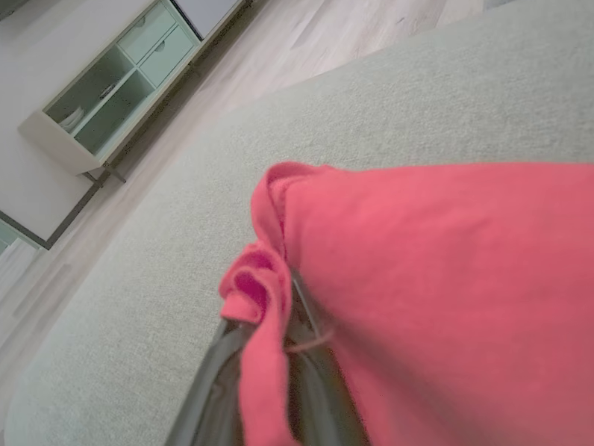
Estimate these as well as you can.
From where this photo was taken, how far away is the surface at (245, 121)? Tell me briefly.
The distance from the camera to the surface at (245, 121) is 0.42 metres.
What's the depth to the surface at (492, 133)? Tell me briefly.
In camera coordinates, the surface at (492, 133) has a depth of 0.19 metres.
Give the 3D distance separating the surface at (107, 95) and the surface at (492, 133). Tell me briefly.
From the surface at (107, 95) to the surface at (492, 133) it is 2.07 metres.
Is the surface at (36, 25) more than 4 metres from where the picture was taken?
No
How much further away from here is the surface at (107, 95) than the surface at (145, 240)? Tell me briefly.
In this image, the surface at (107, 95) is behind the surface at (145, 240) by roughly 1.50 metres.
The surface at (29, 310) — depth? Tell me briefly.
The surface at (29, 310) has a depth from the camera of 1.50 metres.
